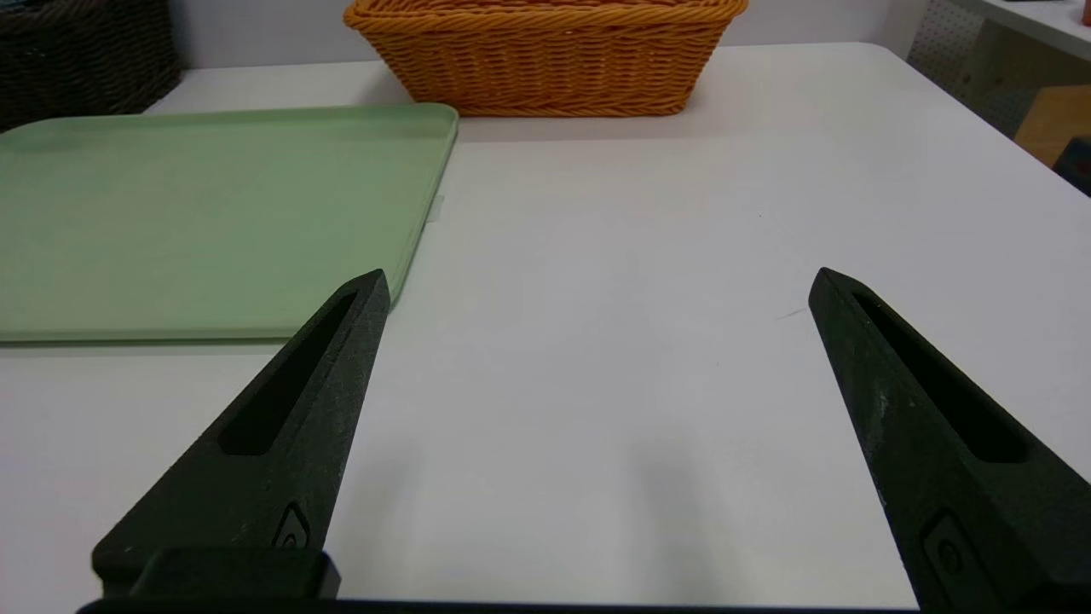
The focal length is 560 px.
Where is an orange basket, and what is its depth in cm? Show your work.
Location: (569, 58)
Endpoints: (383, 57), (707, 57)
Apparent size = 707 − 383 = 324 px
Real size ≈ 23.9 cm
Distance = focal length × real size ÷ apparent size = 560 × 23.9 ÷ 324 = 41.3 cm
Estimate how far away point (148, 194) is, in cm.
38.1
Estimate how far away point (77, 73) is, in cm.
44.6
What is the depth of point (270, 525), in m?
0.067
